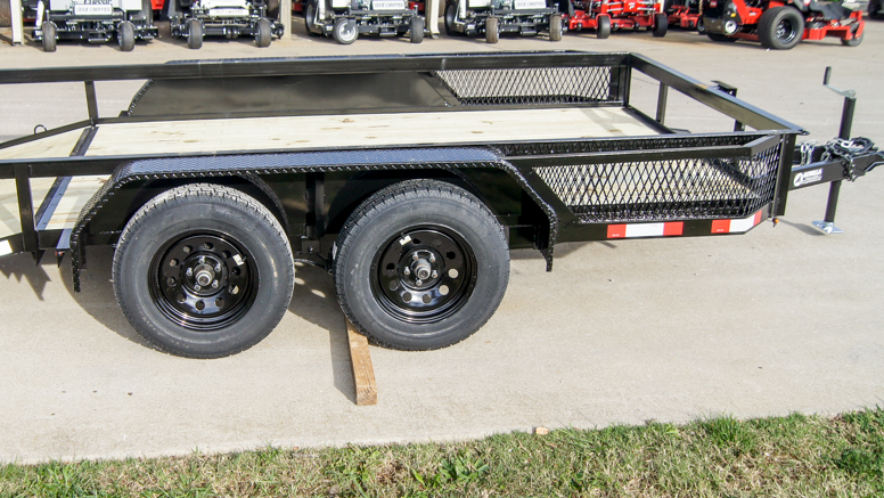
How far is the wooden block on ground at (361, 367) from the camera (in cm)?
369.7
